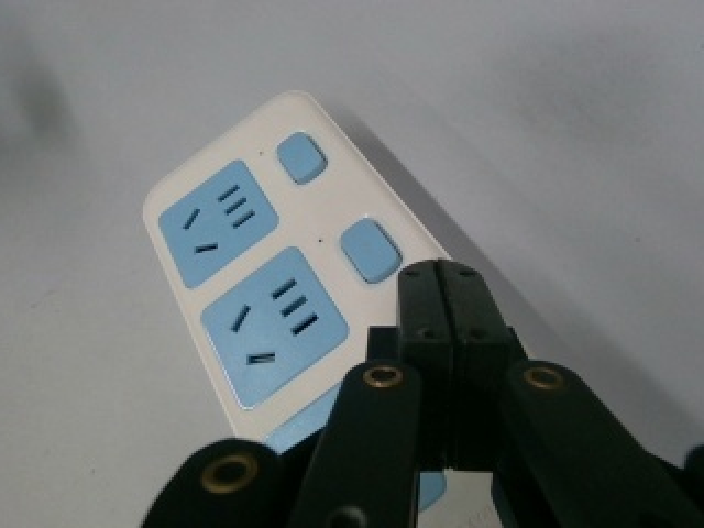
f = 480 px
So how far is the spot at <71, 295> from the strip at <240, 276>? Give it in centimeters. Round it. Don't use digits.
eleven centimetres
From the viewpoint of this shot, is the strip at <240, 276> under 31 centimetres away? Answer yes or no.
yes
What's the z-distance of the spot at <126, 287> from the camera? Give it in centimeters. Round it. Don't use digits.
twenty centimetres
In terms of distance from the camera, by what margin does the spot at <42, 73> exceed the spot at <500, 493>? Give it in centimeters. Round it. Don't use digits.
twenty-two centimetres
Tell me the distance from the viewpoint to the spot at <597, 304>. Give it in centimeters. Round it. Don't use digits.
thirteen centimetres
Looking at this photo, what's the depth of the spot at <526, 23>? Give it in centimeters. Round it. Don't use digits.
eighteen centimetres
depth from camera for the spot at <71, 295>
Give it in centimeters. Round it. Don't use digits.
twenty centimetres
